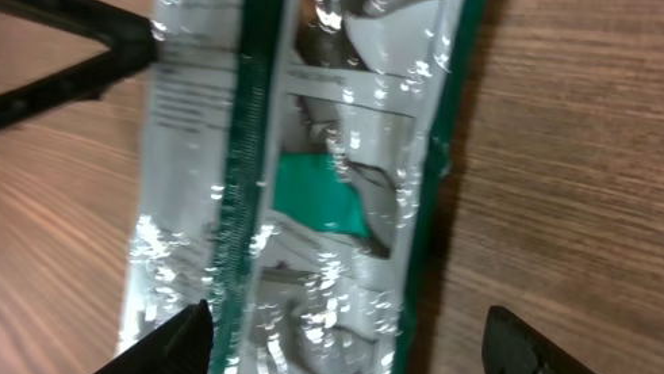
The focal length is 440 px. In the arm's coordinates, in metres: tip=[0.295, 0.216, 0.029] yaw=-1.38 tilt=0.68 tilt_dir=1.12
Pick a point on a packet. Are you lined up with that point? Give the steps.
Packet: at (319, 12)
Going straight down, the gripper lands at: (400, 293)
Error right in the image ≈ -0.027 m
Error up in the image ≈ 0.077 m
Image right, in the arm's axes = (cos(yaw), sin(yaw)) = (cos(-1.38), sin(-1.38)) = (0.190, -0.982)
Image up, in the arm's axes = (-sin(yaw), cos(yaw)) = (0.982, 0.190)
Move = error right × image right + error up × image up = -0.027 × (0.190, -0.982) + 0.077 × (0.982, 0.190) = (0.070, 0.041) m
New position = tip + move = (0.295, 0.216) + (0.070, 0.041) = (0.365, 0.257) m
Distance to move = √(0.070² + 0.041²) = 0.081 m
Lined up (within 0.02 m)? 0.081 ≥ 0.02, so no
